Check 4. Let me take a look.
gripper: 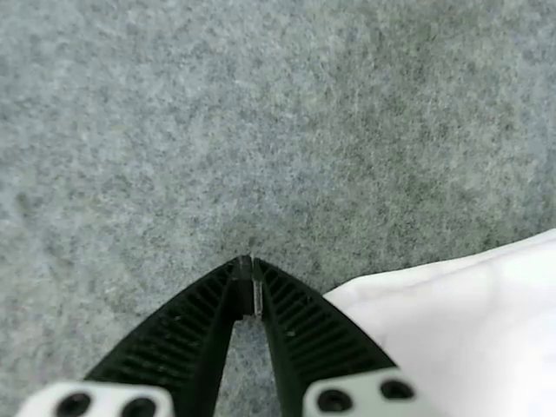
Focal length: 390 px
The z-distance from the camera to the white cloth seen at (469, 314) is 5 inches.
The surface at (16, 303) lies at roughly 5 inches from the camera.
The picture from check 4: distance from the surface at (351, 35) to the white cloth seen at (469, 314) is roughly 4 inches
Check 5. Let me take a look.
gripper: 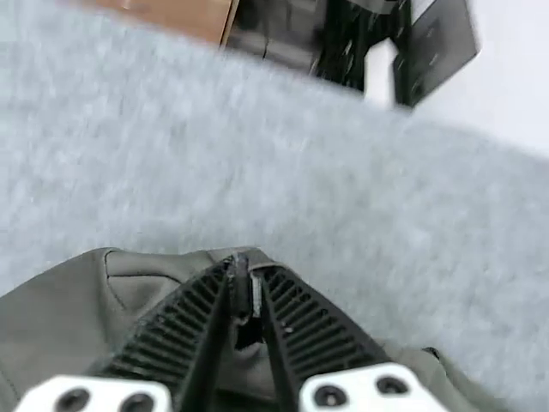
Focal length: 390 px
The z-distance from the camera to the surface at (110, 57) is 11 inches.
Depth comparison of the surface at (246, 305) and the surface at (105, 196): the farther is the surface at (105, 196).
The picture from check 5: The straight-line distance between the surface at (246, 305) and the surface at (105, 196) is 6 inches.
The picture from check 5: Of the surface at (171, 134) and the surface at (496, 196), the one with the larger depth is the surface at (496, 196).
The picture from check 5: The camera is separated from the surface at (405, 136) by 12 inches.
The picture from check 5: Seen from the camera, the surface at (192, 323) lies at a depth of 4 inches.
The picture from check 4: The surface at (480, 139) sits 5 inches from the camera.
